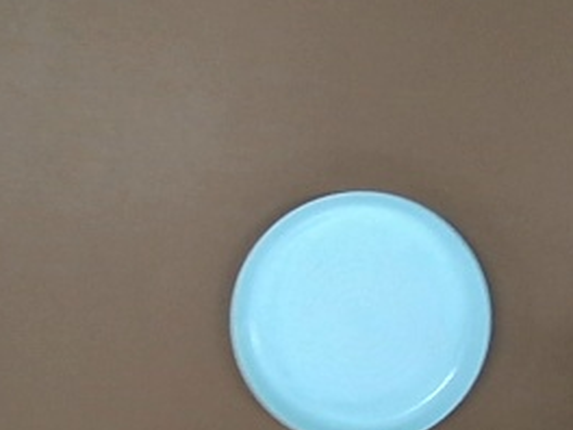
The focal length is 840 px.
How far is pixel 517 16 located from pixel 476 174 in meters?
0.115

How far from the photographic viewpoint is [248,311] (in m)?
0.614

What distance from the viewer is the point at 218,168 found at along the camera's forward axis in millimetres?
629

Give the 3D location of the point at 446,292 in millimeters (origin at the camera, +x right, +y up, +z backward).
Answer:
(116, -56, -605)

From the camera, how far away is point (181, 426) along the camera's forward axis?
0.630 meters

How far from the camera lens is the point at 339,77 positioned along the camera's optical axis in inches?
24.48

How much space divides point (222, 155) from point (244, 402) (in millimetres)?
185

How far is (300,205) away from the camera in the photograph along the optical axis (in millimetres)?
623

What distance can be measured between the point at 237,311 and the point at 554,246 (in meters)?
0.236

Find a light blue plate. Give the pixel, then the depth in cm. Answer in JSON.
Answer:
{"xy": [361, 320], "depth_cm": 61.3}

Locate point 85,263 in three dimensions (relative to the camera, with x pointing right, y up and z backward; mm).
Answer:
(-149, -37, -637)

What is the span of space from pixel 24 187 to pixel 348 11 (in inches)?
10.63

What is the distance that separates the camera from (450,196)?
2.013 ft

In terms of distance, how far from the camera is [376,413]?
609 millimetres

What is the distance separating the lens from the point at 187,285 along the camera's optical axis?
0.630m
